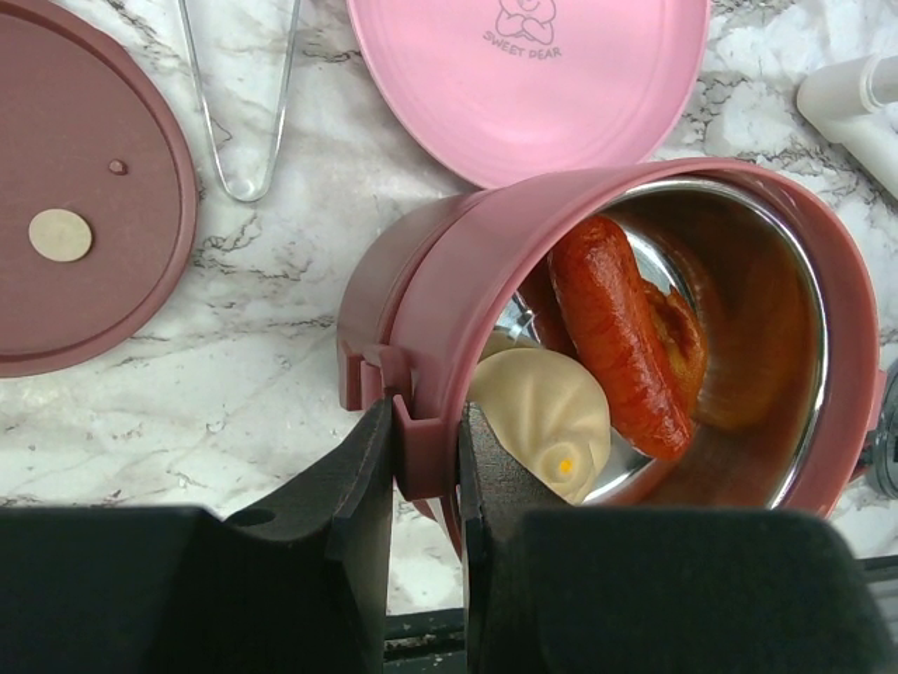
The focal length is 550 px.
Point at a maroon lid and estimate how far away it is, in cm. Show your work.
Location: (84, 184)
Opposite edges: (99, 31), (99, 354)
Apparent span = 354 − 31 = 323 px
Real span ≈ 12.6 cm
Distance = focal length × real span ÷ apparent span = 550 × 12.6 ÷ 323 = 21.5 cm
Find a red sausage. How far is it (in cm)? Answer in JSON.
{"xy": [618, 339], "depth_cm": 17.6}
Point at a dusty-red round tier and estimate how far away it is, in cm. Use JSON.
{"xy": [449, 274], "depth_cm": 15.2}
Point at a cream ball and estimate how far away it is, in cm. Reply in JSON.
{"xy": [540, 413], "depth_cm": 16.7}
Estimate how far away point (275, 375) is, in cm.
27.3
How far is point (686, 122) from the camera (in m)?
0.338
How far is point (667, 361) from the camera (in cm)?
18.7
